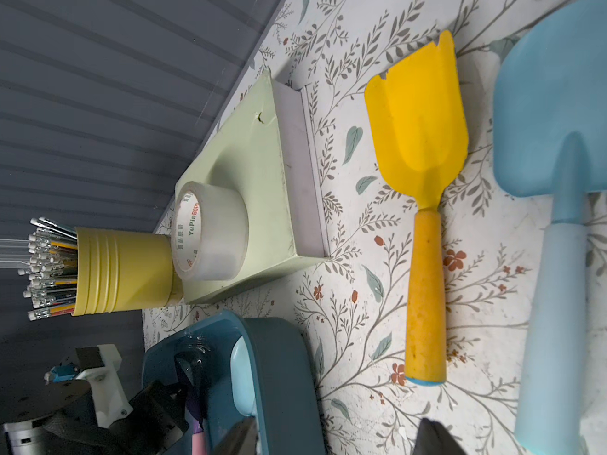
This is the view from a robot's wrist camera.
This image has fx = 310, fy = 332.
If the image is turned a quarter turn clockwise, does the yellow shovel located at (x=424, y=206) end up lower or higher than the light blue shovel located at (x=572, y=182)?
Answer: Higher
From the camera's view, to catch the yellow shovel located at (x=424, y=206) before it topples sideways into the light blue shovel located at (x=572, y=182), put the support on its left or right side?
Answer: Right
